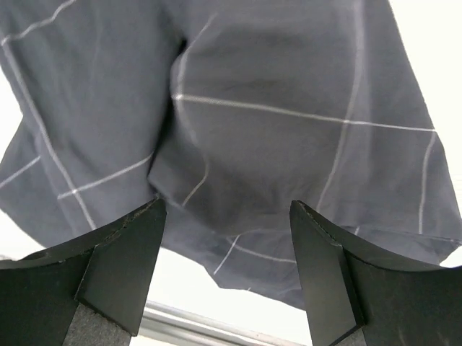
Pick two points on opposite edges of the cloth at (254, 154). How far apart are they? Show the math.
Actual size ≈ 30.6 cm
Edge pixels: (6, 154), (443, 154)
Size in the image = 443 − 6 = 437 px
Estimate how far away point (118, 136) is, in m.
0.170
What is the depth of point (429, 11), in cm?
17.0
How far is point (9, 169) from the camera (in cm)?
19.5
